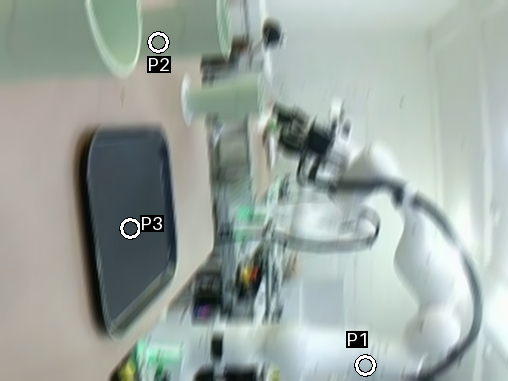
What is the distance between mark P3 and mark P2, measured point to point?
25.0 centimeters
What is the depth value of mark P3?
69.4 centimeters
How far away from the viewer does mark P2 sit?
67.8 centimeters
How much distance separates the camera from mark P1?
109.9 centimeters
